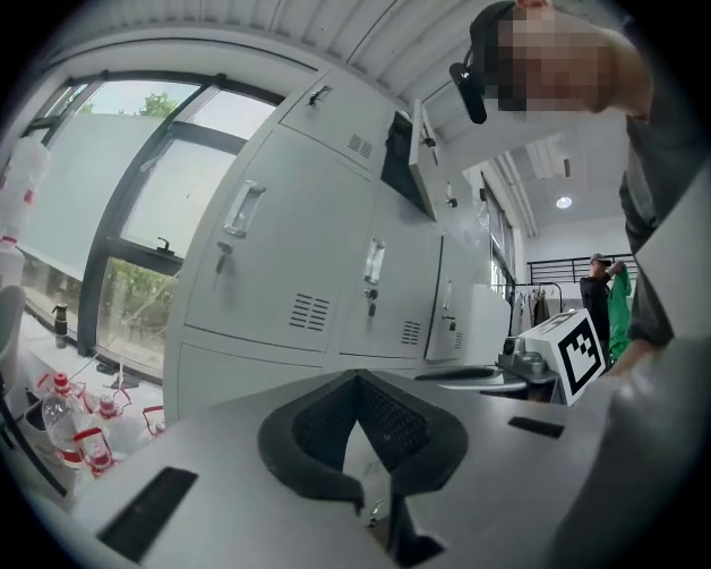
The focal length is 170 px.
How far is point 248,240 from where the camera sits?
265 mm

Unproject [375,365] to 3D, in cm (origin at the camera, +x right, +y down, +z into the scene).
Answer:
(4.9, 19.7, 39.3)

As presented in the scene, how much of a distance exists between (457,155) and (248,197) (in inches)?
76.80

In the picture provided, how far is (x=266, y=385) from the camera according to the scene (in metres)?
0.266

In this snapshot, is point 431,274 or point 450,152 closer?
point 431,274

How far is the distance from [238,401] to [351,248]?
34.1cm

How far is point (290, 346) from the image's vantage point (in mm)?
295

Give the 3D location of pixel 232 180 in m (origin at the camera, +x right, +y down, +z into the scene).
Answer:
(-0.225, -0.192, 0.247)

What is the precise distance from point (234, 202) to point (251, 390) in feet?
1.116

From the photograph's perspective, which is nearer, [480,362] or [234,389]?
[234,389]

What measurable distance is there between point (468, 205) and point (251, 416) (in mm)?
1003

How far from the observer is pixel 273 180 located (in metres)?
0.286

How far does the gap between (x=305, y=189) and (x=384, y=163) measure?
27.3 centimetres

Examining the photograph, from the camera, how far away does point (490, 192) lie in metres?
3.372

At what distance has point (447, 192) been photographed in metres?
0.620

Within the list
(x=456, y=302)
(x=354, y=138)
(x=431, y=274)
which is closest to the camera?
(x=354, y=138)

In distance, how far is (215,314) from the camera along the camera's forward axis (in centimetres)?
23.2

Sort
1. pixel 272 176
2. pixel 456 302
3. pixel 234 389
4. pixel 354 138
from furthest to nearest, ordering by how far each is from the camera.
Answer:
pixel 456 302
pixel 354 138
pixel 272 176
pixel 234 389

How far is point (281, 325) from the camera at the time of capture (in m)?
0.290

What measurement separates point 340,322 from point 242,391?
230 millimetres

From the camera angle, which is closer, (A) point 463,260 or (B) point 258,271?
(B) point 258,271

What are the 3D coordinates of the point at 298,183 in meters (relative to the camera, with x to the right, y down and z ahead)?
(-0.116, -0.208, 0.312)

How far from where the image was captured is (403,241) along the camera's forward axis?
45.6 centimetres
